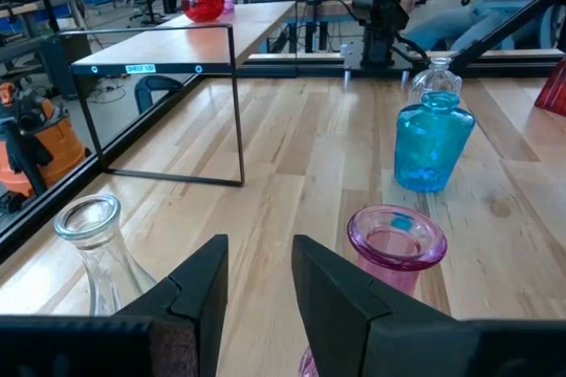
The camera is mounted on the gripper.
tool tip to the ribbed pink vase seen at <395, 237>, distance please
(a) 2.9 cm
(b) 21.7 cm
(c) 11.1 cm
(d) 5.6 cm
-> (d)
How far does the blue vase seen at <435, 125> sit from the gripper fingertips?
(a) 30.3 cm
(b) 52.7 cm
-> (a)
